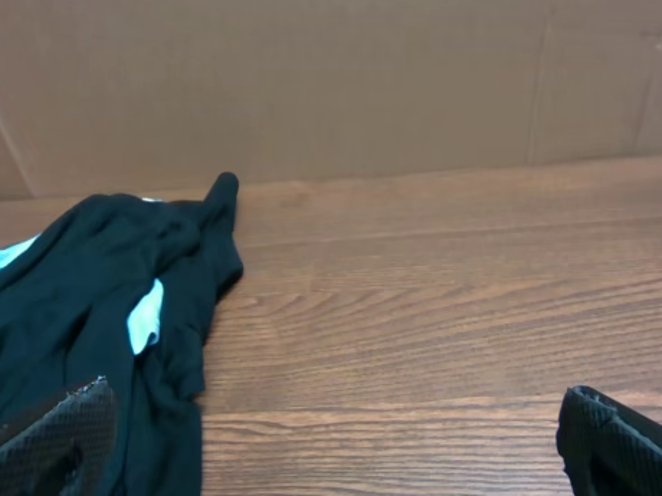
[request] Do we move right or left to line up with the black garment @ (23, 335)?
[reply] Relative to my fingers, the black garment @ (23, 335) is on my left.
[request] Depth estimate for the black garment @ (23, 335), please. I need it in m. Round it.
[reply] The picture puts the black garment @ (23, 335) at a depth of 0.32 metres.
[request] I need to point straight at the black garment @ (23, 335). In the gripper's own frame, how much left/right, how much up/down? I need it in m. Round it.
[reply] The in-plane displacement from the gripper axis to the black garment @ (23, 335) amounts to 0.22 metres to the left and 0.13 metres down.
